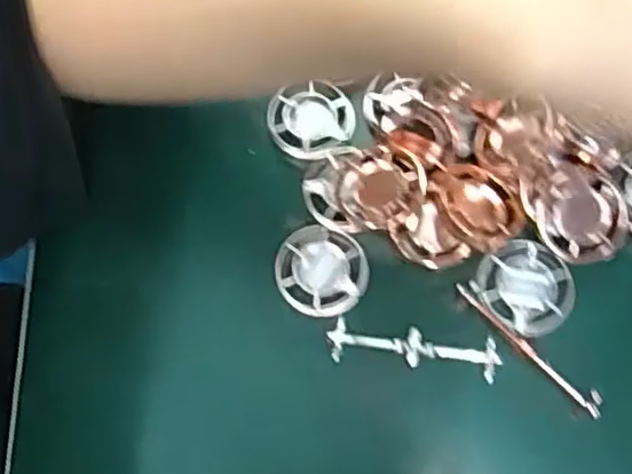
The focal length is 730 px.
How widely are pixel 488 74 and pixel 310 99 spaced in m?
0.171

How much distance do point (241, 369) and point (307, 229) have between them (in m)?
0.073

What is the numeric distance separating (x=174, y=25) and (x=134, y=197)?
11.2 cm

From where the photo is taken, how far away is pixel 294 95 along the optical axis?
0.350 meters

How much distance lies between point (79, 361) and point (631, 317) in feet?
0.791

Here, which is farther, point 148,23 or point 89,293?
point 89,293

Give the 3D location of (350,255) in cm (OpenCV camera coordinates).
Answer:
(1.5, 0.8, 31.9)

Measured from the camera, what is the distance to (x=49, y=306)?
12.96 inches

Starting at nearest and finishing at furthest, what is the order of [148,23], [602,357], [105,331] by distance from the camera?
[148,23] < [602,357] < [105,331]

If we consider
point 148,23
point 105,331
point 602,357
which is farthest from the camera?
point 105,331

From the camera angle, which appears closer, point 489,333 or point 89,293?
point 489,333

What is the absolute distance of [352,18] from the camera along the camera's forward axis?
0.205m

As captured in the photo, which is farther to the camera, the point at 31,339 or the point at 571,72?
the point at 31,339

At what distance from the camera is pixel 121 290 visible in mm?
337

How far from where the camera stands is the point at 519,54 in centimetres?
17.7

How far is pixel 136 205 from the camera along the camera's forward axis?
1.115 feet

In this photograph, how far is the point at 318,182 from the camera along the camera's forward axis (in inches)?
12.99

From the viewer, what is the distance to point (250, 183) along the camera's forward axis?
34.9 cm

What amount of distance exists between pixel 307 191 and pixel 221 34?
4.04 inches

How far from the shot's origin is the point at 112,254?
33.7 cm

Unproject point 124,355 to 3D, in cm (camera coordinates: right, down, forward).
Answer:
(-8.6, 5.3, 33.3)

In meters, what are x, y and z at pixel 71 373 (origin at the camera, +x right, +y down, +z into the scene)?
(-0.107, 0.060, 0.327)

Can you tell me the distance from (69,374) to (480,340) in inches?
7.08
